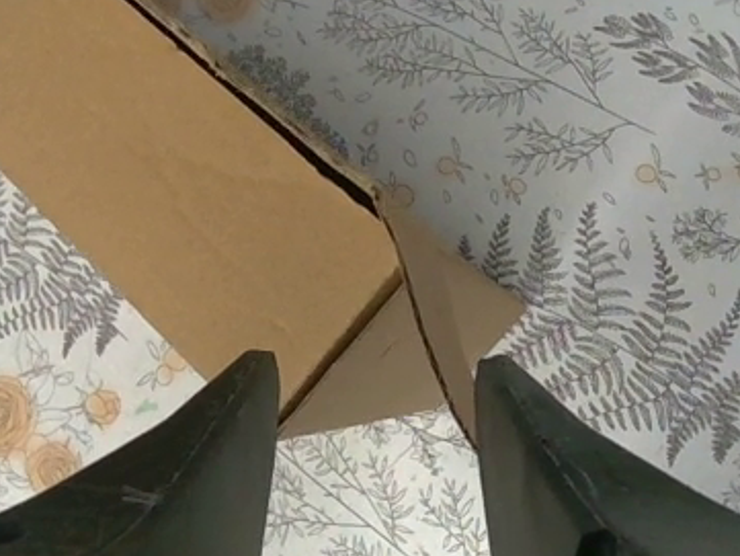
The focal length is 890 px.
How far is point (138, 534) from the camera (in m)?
0.074
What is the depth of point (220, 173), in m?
0.228
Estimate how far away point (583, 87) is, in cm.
39.9
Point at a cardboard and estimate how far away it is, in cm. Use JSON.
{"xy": [259, 251], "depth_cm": 22.2}
